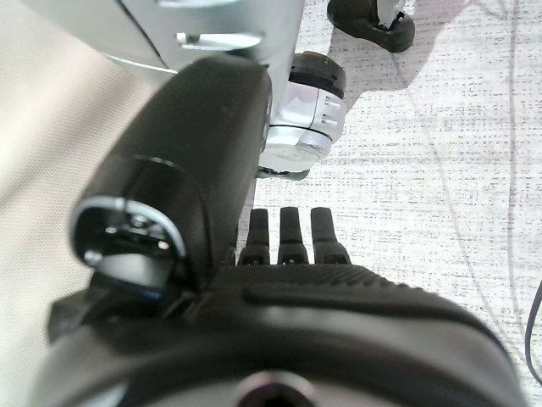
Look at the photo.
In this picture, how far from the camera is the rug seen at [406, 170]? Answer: 58.0cm
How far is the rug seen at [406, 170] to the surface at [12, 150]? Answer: 70.7cm
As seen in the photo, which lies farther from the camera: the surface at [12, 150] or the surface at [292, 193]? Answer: The surface at [292, 193]
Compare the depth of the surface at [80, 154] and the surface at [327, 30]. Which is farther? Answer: The surface at [327, 30]
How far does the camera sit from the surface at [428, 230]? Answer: 56.5cm
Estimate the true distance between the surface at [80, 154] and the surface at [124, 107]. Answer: 10.0cm
